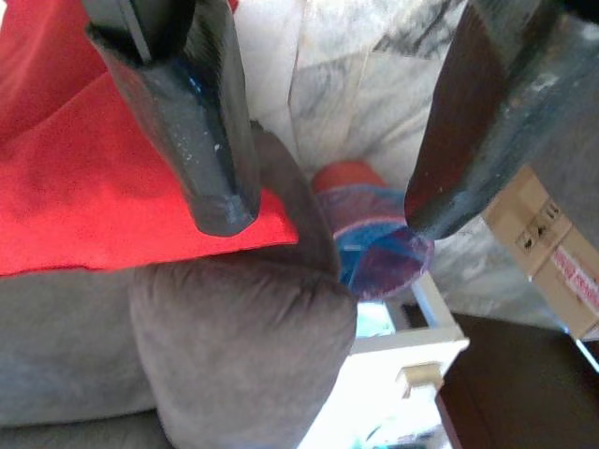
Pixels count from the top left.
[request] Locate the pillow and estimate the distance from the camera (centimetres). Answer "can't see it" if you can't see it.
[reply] (102, 186), 32 cm
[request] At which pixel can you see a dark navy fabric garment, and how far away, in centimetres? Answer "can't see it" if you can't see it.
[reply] can't see it
